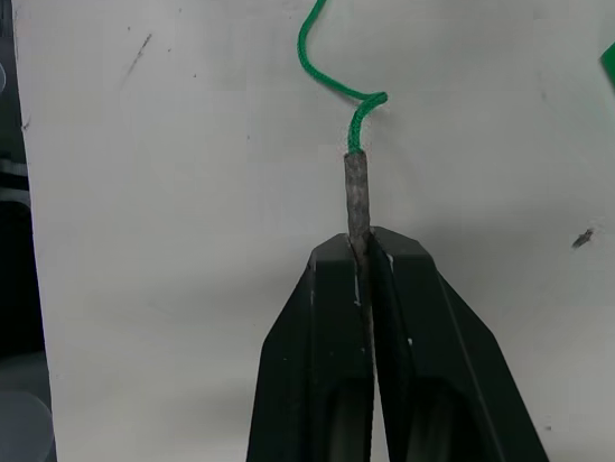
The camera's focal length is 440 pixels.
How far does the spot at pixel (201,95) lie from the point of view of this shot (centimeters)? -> Approx. 14 cm
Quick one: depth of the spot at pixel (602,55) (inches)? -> Approx. 5 in
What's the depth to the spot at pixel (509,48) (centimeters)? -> Approx. 14 cm
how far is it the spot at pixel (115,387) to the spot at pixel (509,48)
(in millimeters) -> Approx. 161 mm
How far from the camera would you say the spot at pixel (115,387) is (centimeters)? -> Approx. 13 cm
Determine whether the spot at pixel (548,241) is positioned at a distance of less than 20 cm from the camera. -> Yes
